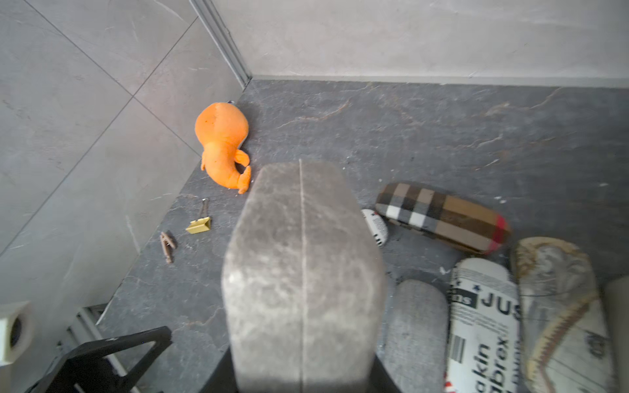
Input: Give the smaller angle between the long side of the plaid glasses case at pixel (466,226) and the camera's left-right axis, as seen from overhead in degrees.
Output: 27 deg
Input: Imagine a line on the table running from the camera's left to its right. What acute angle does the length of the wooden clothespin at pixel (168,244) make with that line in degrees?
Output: 55 deg
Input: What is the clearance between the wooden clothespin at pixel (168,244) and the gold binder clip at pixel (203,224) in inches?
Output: 1.6 inches
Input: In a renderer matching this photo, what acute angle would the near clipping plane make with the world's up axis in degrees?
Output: 58 deg
